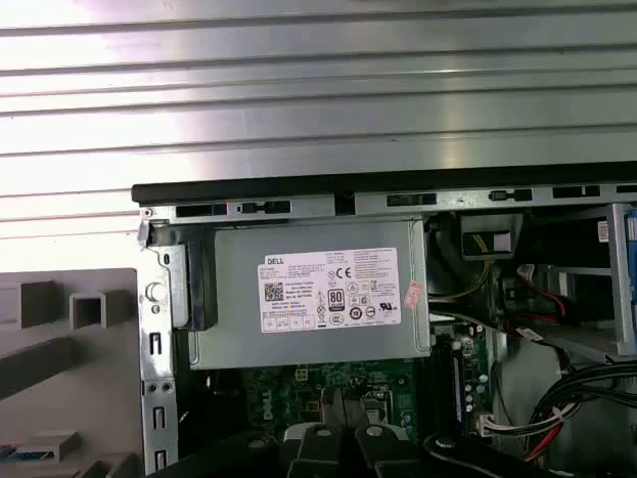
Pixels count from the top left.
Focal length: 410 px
From the lens, the point at [554, 392] is about 32 cm away.
The estimated depth of the point at [286, 272] from the camera is 22 cm.
Out of the point at [187, 348] and the point at [625, 432], closest to the camera is the point at [187, 348].
How much farther the point at [385, 142] is than the point at [194, 188] from the camera: 18 cm.
Looking through the camera, the point at [58, 92] is about 38 cm away.
The point at [554, 392] lies at a distance from the point at [385, 142] of about 26 cm.
